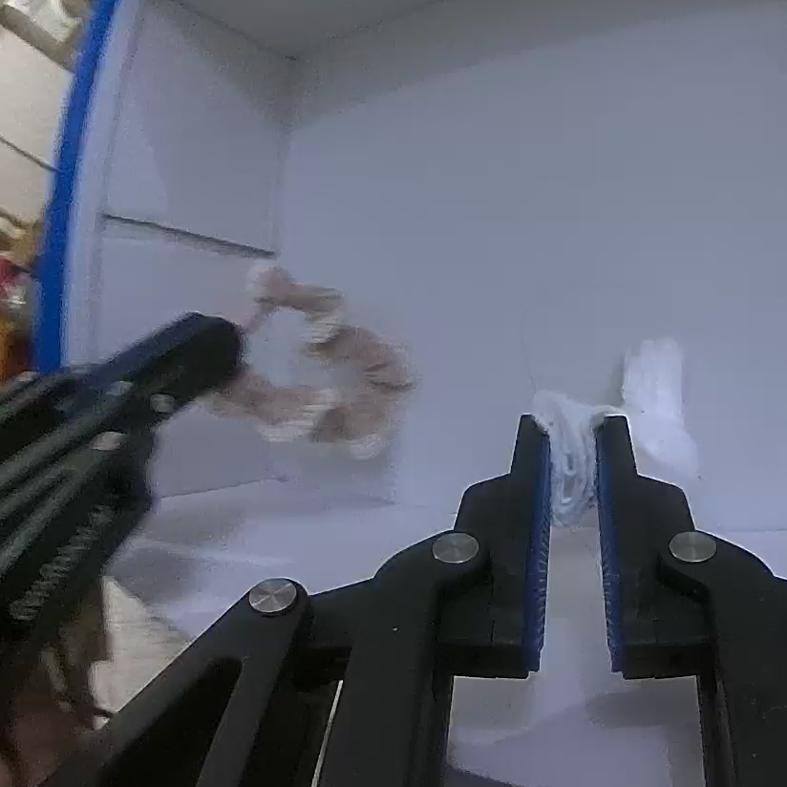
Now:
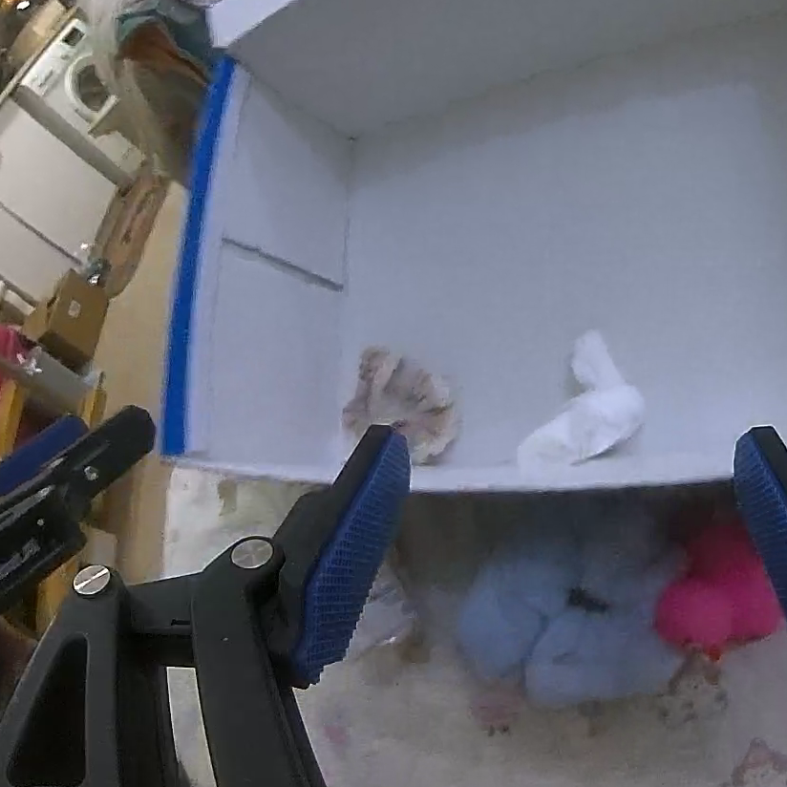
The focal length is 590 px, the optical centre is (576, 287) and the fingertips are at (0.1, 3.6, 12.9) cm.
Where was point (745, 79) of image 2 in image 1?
out of view
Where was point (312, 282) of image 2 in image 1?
[229, 251]
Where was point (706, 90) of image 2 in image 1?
[771, 10]
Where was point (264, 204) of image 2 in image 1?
[159, 162]
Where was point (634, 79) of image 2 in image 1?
out of view
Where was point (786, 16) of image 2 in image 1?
out of view
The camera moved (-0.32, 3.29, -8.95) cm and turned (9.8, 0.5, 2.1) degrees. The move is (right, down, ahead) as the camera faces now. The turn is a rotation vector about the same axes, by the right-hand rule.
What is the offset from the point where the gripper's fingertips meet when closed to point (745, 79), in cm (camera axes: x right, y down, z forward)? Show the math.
Same point in image 1: out of view, so can't triangulate
Estimated depth: about 27.9 cm
Right of the camera: about 8.6 cm
Down from the camera: about -10.6 cm
From the fingertips = (right, down, depth) - fingertips = (8.6, -10.6, 27.9) - (0.1, 3.6, 12.9) = (8.5, -14.2, 15.0) cm
Between the fingers? no
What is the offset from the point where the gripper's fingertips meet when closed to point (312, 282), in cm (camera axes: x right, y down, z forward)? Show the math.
Same point in image 1: (229, 251)
Lens distortion: too large to triangulate
Estimated depth: about 32.0 cm
Right of the camera: about -15.4 cm
Down from the camera: about -0.3 cm
From the fingertips = (right, down, depth) - fingertips = (-15.4, -0.3, 32.0) - (0.1, 3.6, 12.9) = (-15.5, -3.9, 19.1) cm
Between the fingers? no
